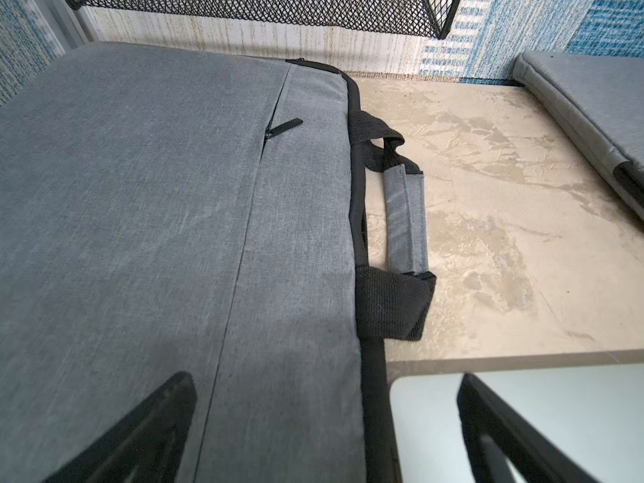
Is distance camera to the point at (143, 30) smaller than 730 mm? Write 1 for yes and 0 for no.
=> 1
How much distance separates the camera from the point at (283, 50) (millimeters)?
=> I'd estimate 365 mm.
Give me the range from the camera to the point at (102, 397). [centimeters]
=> Maybe 11.9 cm.
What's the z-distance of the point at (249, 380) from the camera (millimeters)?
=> Estimated at 127 mm.
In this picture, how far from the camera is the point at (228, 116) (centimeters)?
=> I'd say 22.7 cm.
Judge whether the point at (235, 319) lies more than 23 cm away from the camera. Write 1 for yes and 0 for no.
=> 0
